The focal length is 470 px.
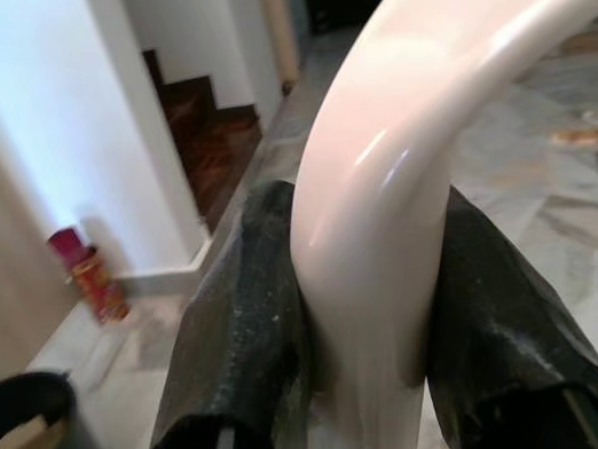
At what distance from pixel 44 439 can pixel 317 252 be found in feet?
3.441

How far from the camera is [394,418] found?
0.254ft

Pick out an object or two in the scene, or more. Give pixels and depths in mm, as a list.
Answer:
- red can (88, 270): 1228 mm

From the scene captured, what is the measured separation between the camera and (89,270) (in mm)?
1230

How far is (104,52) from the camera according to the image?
1007 millimetres

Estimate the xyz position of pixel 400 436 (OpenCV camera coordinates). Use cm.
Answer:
(1.8, 3.7, 8.1)

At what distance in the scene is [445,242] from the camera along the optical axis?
67 millimetres

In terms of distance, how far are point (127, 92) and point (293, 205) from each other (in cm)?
112.8

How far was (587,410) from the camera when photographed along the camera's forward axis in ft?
0.223

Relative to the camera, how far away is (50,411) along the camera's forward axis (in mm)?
903

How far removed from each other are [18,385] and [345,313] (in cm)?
102.8

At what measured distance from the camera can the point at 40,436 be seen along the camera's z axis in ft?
2.940

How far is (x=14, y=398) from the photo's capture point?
0.895 meters

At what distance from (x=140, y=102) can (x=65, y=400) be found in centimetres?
67.2

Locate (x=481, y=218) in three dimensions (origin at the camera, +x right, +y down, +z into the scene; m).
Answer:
(0.029, -0.001, 0.073)
